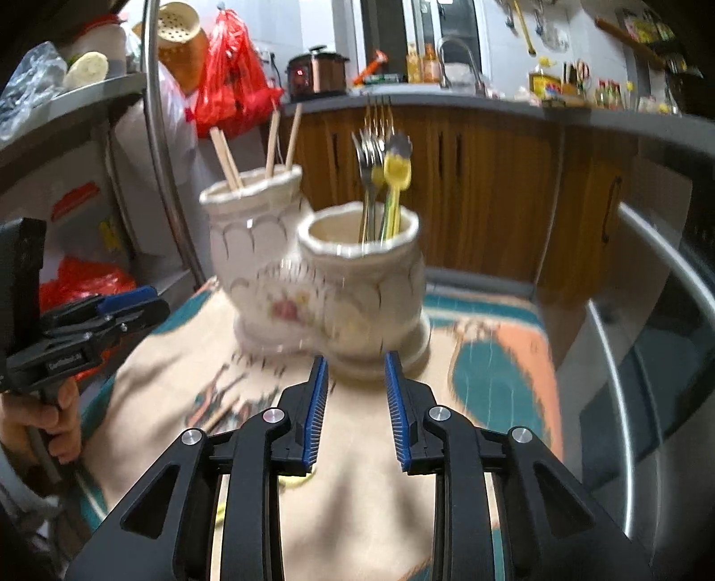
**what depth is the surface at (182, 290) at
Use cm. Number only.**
49.6

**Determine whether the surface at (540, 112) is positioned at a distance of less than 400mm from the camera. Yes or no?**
no

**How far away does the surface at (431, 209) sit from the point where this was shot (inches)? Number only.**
38.7

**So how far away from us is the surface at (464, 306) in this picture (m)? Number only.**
0.280

